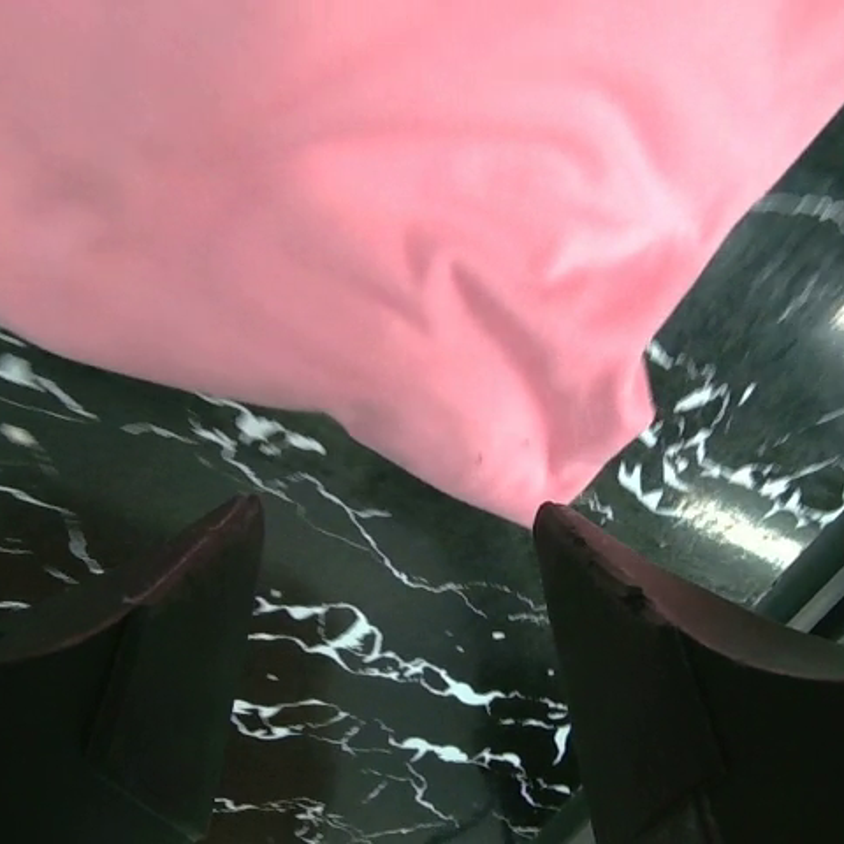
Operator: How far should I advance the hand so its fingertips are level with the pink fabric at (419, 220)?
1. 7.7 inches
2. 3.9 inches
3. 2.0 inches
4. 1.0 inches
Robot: 3.
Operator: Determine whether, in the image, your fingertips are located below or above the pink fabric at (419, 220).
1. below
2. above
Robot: 1.
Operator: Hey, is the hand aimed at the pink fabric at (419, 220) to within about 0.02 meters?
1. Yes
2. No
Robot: 2.
